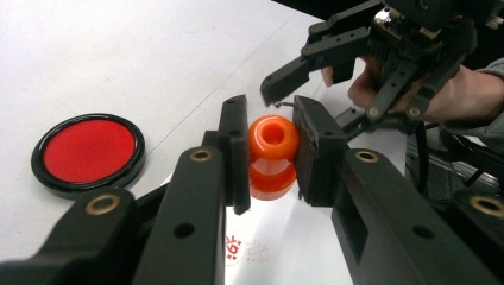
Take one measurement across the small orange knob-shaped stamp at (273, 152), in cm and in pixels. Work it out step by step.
Real size ≈ 3.4 cm
Edges: (273, 115), (273, 198)
Size in pixels = 198 - 115 = 83 px
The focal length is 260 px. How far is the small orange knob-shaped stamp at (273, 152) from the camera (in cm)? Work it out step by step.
Depth = focal length × real size / size in pixels = 260 × 3.4 / 83 = 10.7 cm
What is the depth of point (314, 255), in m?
0.173
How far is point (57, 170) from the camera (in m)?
0.164
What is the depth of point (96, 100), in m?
0.224
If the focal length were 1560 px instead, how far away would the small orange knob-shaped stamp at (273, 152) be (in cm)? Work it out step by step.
Depth = focal length × real size / size in pixels = 1560 × 3.4 / 83 = 63.9 cm
